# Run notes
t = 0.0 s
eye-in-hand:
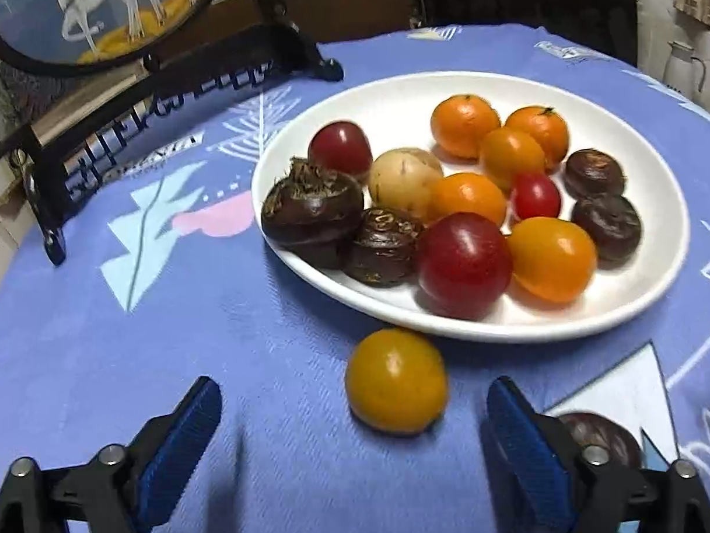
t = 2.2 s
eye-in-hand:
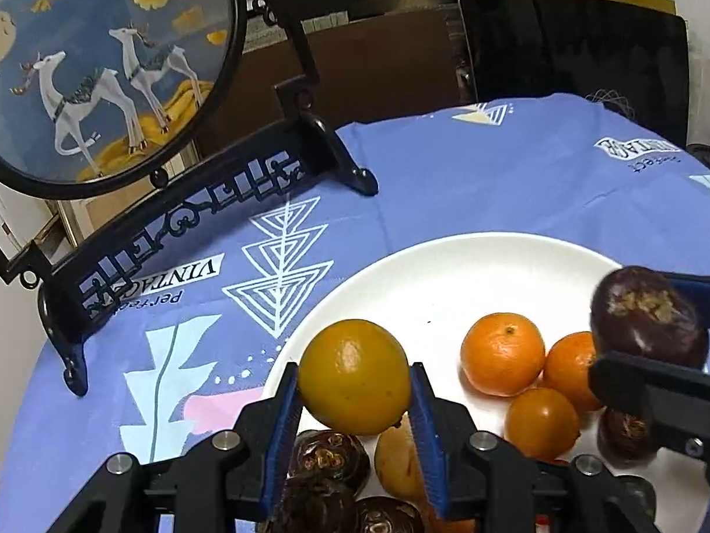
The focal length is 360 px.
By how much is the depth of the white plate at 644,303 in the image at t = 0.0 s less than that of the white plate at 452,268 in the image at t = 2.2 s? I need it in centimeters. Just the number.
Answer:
14.1
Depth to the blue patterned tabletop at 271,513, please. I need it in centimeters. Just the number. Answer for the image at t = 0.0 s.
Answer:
11.2
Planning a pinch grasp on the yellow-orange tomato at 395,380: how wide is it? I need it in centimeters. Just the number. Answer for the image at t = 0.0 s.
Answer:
3.6
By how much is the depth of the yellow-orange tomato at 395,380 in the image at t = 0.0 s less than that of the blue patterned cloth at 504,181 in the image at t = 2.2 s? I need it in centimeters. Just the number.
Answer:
22.6
